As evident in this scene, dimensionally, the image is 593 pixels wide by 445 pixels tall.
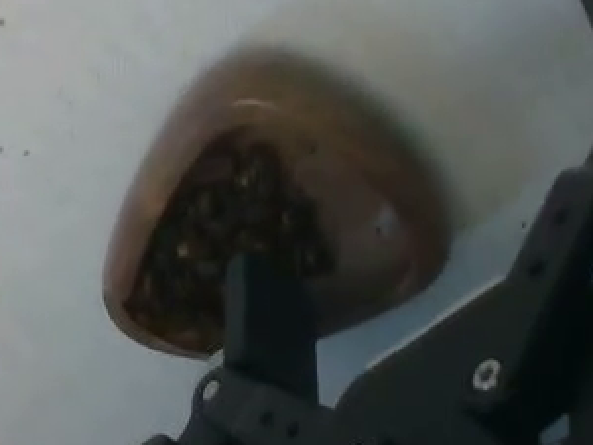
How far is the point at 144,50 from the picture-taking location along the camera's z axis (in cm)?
28.6

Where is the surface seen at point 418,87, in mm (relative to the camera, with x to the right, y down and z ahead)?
(29, -32, 286)

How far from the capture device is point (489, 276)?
1.052ft

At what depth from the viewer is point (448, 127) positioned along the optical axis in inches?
11.51

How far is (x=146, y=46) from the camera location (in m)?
0.285

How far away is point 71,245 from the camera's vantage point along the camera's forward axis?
1.065 feet

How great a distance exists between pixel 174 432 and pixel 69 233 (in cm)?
8.0

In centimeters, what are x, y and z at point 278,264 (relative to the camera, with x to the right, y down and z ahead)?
(-0.5, 1.1, 31.1)

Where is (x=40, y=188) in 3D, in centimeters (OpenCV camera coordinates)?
(-6.7, -0.9, 31.3)

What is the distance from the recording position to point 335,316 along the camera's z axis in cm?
31.2

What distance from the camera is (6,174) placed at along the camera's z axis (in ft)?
1.022

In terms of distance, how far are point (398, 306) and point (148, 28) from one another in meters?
0.103

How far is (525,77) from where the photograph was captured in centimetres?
28.2

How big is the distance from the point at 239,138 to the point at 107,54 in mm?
37

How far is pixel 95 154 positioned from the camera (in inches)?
12.03

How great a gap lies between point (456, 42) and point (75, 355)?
0.148 m

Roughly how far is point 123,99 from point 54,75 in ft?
0.057

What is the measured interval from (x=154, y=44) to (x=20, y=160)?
2.02 inches

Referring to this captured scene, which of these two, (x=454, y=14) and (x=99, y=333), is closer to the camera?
(x=454, y=14)
